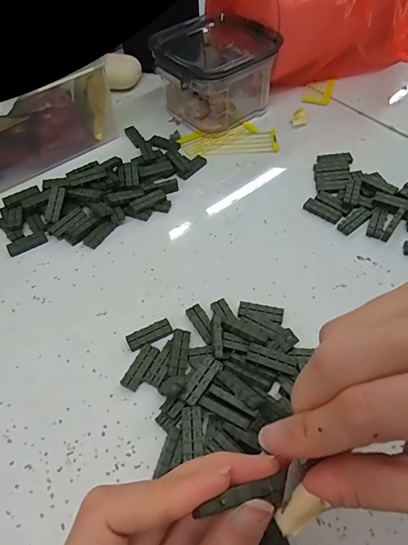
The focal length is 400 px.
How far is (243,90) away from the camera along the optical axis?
466 mm

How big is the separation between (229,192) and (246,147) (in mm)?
71

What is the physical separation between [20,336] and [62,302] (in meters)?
0.037

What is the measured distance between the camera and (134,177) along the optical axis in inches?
14.51

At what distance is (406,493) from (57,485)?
0.191 m

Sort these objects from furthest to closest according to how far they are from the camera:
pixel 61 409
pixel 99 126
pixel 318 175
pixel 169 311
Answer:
pixel 99 126 > pixel 318 175 > pixel 169 311 > pixel 61 409

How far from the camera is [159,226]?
0.350 m

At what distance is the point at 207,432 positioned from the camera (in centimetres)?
24.1

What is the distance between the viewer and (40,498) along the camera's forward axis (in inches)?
9.01

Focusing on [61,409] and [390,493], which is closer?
[390,493]

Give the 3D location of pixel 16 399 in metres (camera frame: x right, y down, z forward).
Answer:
(-0.123, 0.084, 0.265)

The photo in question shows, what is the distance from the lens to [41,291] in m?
0.315

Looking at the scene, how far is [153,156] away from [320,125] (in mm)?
181

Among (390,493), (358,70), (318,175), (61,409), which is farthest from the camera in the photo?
(358,70)

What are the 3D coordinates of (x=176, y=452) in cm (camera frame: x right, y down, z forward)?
(-1.5, 10.2, 22.8)

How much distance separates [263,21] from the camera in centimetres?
40.9

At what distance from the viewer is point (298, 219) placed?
1.140 feet

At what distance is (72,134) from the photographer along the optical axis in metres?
0.408

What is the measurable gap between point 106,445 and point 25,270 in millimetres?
161

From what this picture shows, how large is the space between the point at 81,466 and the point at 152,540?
12.1cm

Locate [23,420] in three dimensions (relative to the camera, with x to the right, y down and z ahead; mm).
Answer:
(-115, 94, 256)

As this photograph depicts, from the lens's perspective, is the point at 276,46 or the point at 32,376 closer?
the point at 32,376

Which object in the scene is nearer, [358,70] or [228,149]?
[228,149]
